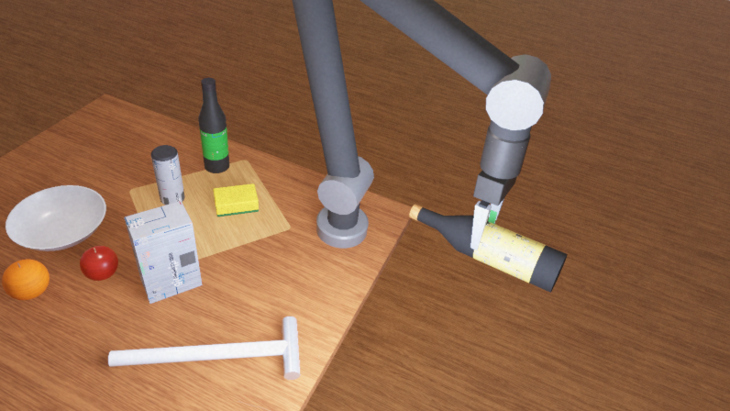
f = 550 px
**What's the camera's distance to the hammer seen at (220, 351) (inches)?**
Around 36.4 inches

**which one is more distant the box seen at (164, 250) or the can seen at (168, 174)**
The can

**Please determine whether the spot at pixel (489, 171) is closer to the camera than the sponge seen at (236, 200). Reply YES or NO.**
YES

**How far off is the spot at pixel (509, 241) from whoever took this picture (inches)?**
Around 39.7 inches

